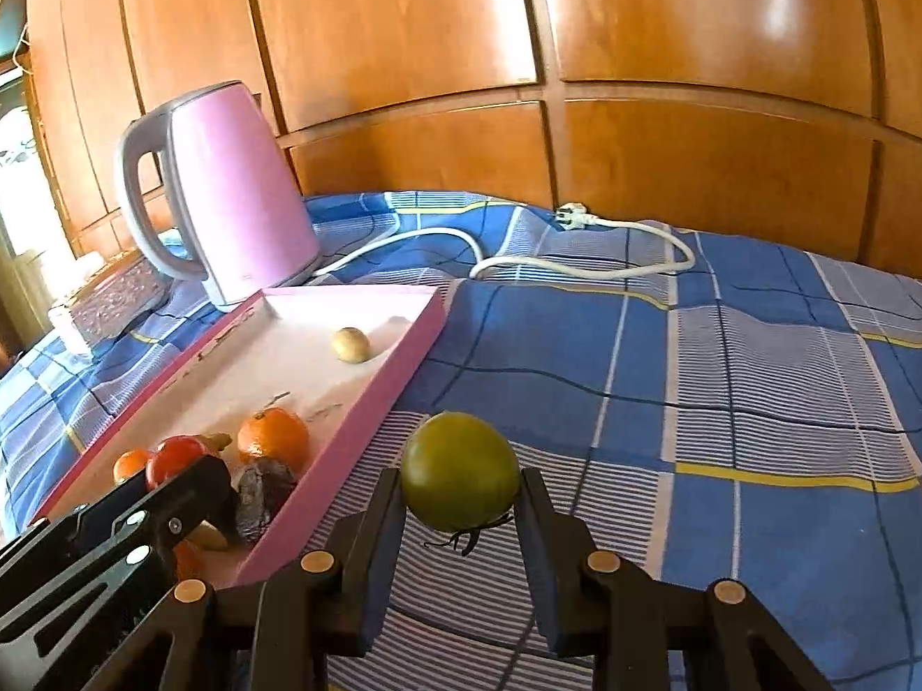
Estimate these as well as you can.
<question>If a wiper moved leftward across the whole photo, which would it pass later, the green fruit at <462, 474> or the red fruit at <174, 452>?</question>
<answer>the red fruit</answer>
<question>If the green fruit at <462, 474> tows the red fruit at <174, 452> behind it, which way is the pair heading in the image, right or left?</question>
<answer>right</answer>
